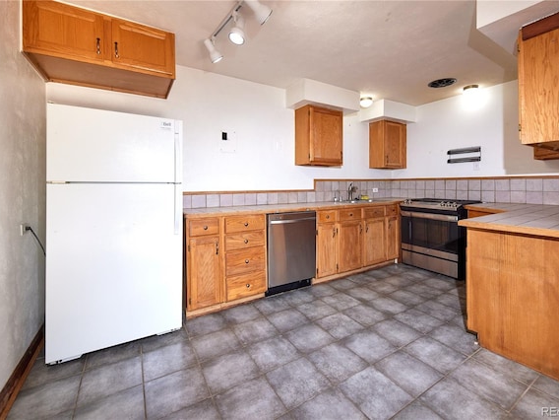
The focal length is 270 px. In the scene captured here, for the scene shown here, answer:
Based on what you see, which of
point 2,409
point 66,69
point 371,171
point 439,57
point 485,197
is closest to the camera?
point 2,409

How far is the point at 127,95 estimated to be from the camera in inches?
105

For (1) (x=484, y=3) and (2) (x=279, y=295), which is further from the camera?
(2) (x=279, y=295)

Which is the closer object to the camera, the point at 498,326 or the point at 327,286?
the point at 498,326

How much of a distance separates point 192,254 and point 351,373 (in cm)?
157

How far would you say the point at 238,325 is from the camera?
7.63ft

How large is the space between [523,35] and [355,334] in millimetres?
2353

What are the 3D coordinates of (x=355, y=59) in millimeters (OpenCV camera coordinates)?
(777, -1519, 2746)

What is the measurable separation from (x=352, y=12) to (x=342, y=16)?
8 cm

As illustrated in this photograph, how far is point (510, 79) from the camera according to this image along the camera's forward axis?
3.21 metres

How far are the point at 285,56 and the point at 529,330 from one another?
289 centimetres

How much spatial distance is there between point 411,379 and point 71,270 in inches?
88.8

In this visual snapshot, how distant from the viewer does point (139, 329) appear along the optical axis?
2.08 metres

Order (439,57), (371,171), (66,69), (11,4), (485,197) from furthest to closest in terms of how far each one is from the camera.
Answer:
(371,171) → (485,197) → (439,57) → (66,69) → (11,4)

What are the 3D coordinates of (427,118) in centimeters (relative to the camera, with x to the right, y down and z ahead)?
(235, -144, 425)

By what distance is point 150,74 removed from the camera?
7.30 feet

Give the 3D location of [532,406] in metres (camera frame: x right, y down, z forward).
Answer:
(1.31, 1.01, 1.36)

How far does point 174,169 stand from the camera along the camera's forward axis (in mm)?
2158

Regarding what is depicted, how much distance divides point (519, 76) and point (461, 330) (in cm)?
187

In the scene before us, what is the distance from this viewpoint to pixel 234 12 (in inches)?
75.5

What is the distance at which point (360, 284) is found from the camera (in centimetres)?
318

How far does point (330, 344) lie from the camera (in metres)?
2.00

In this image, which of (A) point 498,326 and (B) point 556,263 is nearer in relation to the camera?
(B) point 556,263
